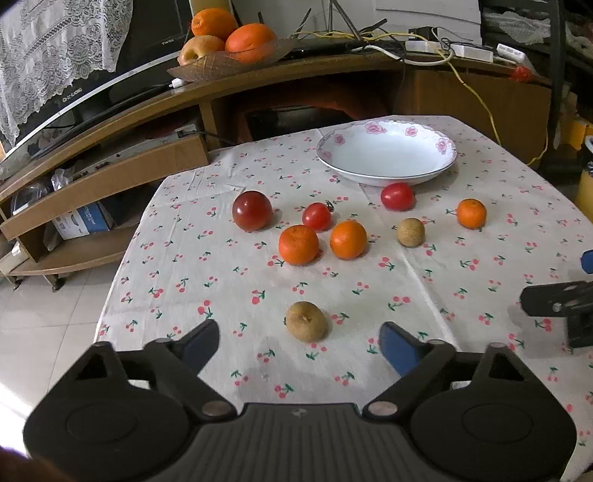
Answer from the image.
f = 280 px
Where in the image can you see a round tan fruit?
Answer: [411, 232]
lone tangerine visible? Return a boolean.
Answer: true
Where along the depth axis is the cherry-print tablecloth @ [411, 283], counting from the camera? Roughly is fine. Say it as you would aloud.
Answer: eight inches
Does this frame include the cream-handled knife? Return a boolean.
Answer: false
